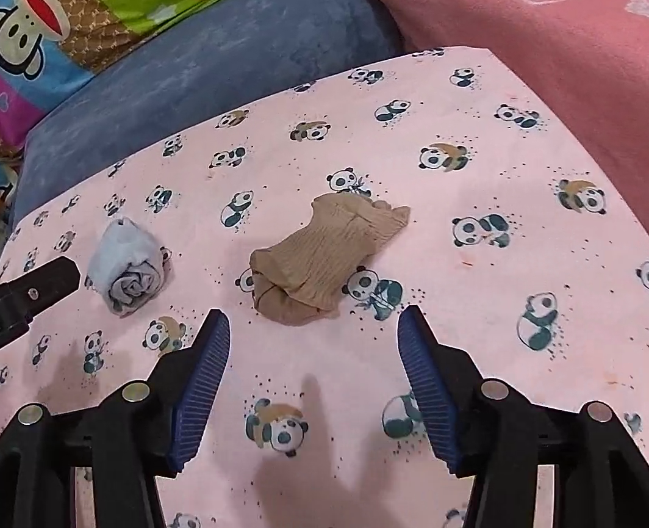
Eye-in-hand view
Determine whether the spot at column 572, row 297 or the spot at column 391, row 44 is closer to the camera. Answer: The spot at column 572, row 297.
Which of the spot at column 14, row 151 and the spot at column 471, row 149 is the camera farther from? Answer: The spot at column 14, row 151.
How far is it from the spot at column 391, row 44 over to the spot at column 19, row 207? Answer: Around 68.7 cm.
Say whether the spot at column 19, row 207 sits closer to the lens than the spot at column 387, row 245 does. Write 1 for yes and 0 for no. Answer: 0
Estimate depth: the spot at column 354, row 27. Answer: Around 51.8 cm.
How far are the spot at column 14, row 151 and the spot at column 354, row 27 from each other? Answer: Around 80.1 cm.
